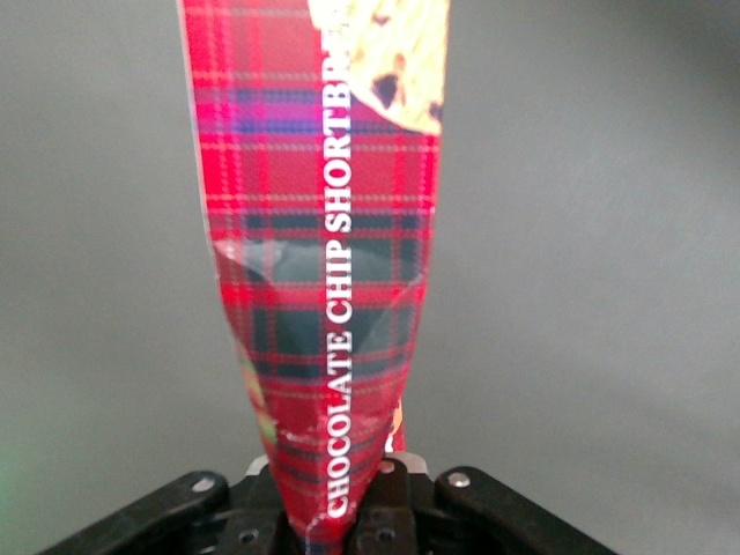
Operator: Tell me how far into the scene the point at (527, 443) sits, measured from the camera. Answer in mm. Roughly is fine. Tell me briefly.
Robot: Maybe 485 mm.
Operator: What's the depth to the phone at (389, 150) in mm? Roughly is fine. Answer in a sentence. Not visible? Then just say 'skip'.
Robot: skip
